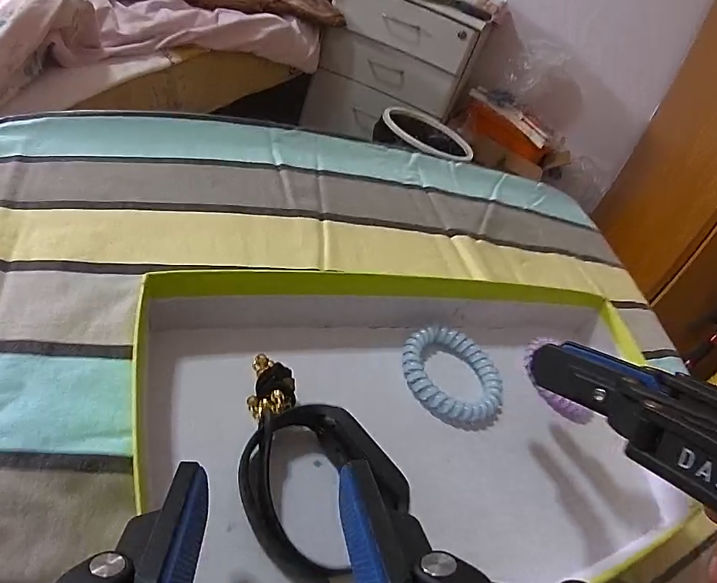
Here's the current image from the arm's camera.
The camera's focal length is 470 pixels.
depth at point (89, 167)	252 millimeters
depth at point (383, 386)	208 millimeters
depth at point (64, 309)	179 millimeters
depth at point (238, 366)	189 millimeters
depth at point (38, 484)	124 millimeters
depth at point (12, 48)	423 millimeters
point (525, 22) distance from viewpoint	1336 millimeters
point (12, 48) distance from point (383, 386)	607 millimeters
